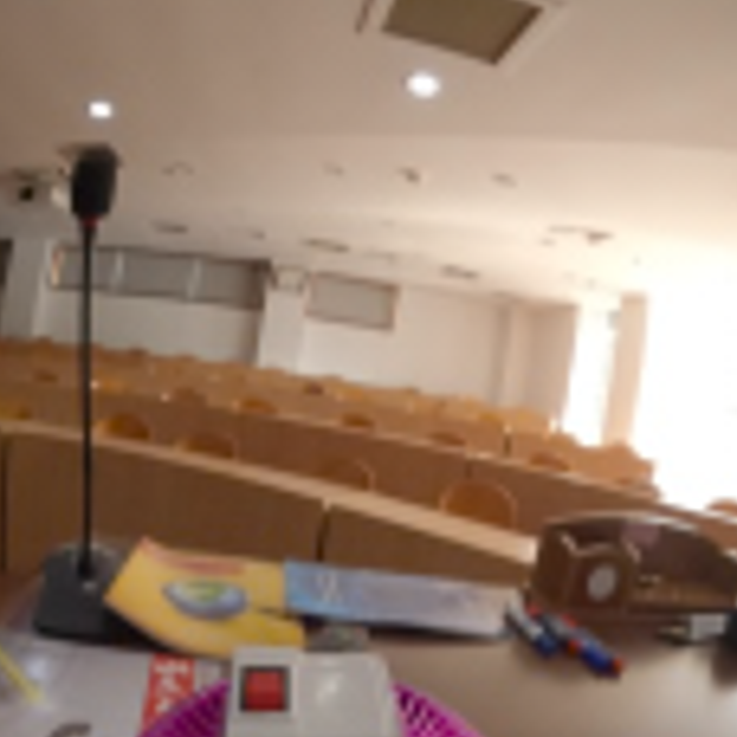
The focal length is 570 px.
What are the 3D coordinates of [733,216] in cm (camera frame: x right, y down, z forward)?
(209.2, -96.9, 263.7)

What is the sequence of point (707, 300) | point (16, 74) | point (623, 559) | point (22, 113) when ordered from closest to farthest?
point (623, 559)
point (16, 74)
point (22, 113)
point (707, 300)

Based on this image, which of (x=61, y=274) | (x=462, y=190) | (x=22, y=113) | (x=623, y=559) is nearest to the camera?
(x=623, y=559)

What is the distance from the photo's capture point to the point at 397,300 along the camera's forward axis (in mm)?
7586

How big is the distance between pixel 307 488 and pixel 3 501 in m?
1.574

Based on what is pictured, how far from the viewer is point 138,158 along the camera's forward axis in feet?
11.194

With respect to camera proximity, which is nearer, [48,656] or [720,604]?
[48,656]

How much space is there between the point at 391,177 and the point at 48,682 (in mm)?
3524

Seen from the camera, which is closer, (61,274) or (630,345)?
(630,345)

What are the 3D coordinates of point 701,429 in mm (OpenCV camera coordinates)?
(3509, 477, 5168)

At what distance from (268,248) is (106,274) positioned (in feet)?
8.039

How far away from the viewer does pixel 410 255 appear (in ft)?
19.188

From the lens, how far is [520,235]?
14.355 feet

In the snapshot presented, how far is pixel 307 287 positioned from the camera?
24.275ft

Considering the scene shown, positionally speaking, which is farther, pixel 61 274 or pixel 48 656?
pixel 61 274

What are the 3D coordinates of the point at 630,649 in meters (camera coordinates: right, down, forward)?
(0.357, 0.348, 0.619)

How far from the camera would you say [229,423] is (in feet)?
11.029

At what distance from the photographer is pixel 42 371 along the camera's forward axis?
4.696 m

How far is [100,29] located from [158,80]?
1.756ft

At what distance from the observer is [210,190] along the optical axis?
13.633 ft

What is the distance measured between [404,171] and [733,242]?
86.65 inches

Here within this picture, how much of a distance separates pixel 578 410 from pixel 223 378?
4230 millimetres

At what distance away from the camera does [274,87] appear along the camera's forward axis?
233.7 centimetres
